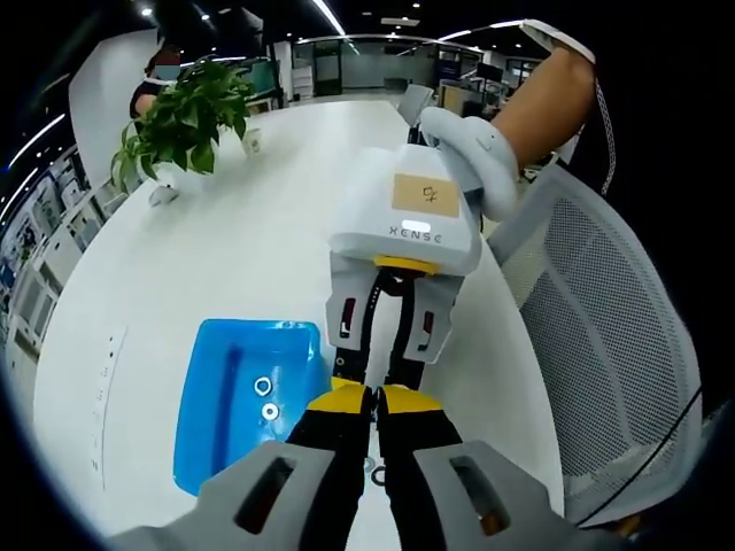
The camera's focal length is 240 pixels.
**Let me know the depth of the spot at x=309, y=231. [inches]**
14.0 in.

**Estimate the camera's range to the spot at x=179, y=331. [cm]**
23.4 cm.

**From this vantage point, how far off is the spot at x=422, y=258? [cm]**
8.9 cm.

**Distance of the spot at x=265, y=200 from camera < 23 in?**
Yes.

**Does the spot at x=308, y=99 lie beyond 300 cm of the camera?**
Yes.

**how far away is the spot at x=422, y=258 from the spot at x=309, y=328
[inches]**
5.2 in.

